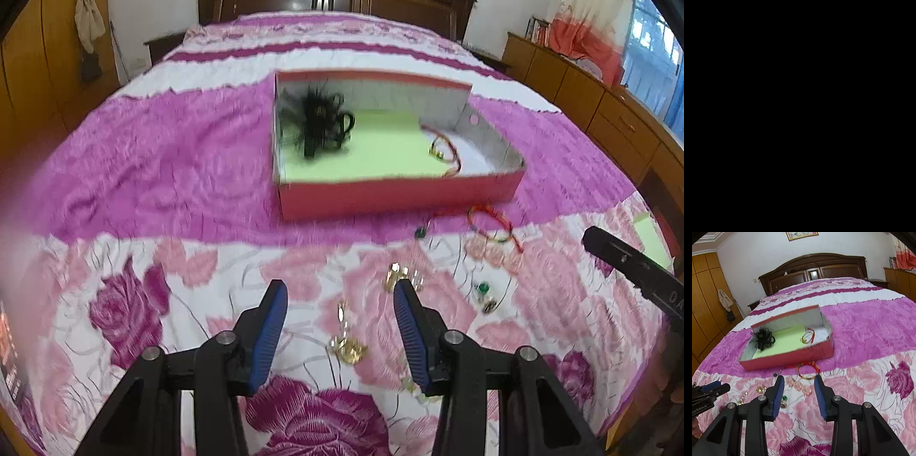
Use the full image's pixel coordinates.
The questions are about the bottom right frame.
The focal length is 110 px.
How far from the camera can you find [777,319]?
0.361 m

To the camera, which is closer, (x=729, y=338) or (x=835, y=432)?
(x=835, y=432)

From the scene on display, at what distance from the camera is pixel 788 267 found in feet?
5.048

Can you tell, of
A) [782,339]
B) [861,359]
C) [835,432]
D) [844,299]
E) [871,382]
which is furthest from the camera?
[844,299]

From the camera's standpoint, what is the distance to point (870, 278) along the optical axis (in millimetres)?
1361

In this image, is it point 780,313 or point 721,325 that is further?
point 721,325

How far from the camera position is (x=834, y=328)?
331 millimetres

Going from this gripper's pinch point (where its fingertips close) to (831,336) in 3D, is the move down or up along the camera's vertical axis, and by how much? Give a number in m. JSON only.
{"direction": "up", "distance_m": 0.063}

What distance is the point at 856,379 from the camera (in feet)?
0.599

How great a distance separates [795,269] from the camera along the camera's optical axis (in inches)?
61.37

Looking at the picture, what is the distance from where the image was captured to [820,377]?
0.361 feet

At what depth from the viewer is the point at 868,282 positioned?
3.447ft

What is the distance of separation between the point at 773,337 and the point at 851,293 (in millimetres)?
677

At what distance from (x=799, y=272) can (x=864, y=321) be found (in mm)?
1721

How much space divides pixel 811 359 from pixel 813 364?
14 mm

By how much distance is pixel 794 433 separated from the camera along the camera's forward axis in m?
0.130

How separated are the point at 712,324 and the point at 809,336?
6.878 feet

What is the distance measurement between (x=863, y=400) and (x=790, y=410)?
0.137 m

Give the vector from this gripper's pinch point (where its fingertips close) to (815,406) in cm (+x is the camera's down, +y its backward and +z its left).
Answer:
(6.5, -3.9, -2.6)

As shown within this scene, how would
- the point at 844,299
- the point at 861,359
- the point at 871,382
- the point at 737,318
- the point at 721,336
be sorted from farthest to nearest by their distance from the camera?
the point at 737,318 → the point at 721,336 → the point at 844,299 → the point at 861,359 → the point at 871,382

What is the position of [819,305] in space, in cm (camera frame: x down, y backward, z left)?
(-22.4, -57.7, -9.2)

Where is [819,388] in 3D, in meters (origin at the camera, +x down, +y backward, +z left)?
(0.041, -0.091, -0.015)

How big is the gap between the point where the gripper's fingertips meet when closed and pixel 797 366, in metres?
0.131

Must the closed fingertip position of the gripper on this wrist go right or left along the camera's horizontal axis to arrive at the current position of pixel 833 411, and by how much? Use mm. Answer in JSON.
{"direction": "right", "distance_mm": 28}

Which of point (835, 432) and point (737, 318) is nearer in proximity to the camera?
point (835, 432)

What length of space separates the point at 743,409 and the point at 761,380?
0.690ft

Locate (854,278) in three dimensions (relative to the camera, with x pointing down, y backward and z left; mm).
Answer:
(-980, -1228, -756)
